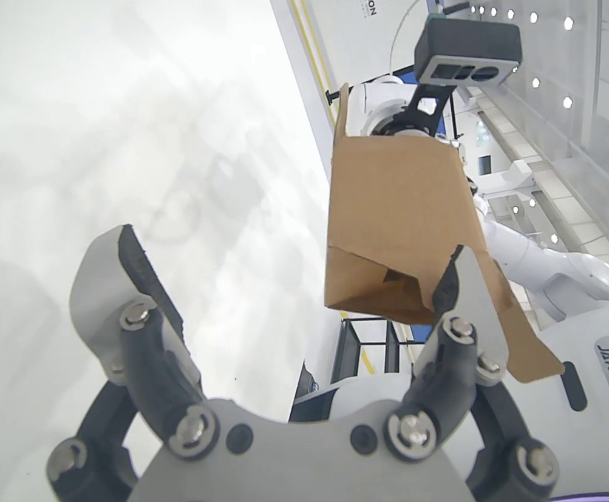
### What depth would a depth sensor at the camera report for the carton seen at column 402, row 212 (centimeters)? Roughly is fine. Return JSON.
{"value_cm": 15}

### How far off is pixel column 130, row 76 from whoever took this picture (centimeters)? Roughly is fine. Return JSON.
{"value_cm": 26}

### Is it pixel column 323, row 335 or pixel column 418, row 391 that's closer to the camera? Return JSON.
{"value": "pixel column 418, row 391"}

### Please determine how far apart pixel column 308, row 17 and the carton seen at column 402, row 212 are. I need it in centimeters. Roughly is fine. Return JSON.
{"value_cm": 326}

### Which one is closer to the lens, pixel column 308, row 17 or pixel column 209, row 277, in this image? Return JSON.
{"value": "pixel column 209, row 277"}

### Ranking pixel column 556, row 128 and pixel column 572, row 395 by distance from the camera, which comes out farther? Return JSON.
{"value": "pixel column 556, row 128"}

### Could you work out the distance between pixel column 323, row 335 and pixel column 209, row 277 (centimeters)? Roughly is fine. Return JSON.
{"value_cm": 194}

